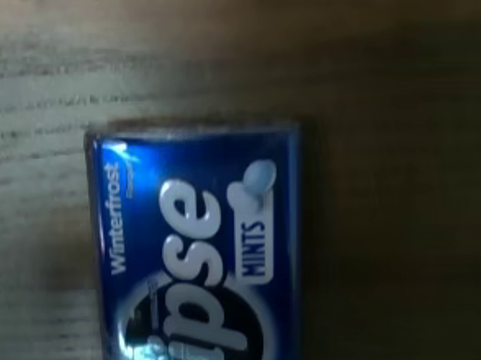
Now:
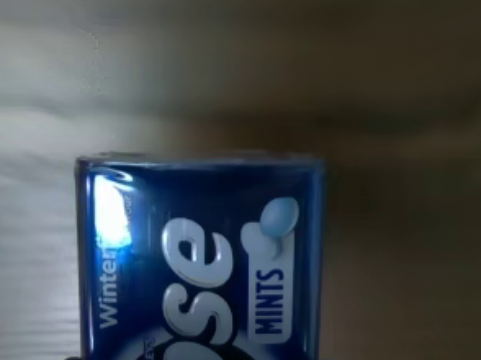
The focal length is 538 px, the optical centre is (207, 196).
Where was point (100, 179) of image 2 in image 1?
moved
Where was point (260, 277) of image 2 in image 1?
moved
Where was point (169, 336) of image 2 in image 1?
moved
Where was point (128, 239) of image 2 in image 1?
moved
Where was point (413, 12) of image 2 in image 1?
out of view
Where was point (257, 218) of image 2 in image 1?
moved
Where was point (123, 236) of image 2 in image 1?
moved
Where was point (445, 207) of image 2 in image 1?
out of view
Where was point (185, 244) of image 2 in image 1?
moved
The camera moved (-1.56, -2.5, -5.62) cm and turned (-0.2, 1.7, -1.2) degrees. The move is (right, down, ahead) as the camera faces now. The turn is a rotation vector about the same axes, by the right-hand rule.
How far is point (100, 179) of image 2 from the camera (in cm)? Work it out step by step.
In image 1: it moved, so can't triangulate
Depth ~ 7.3 cm
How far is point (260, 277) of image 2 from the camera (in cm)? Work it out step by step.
In image 1: it moved, so can't triangulate
Depth ~ 7.5 cm
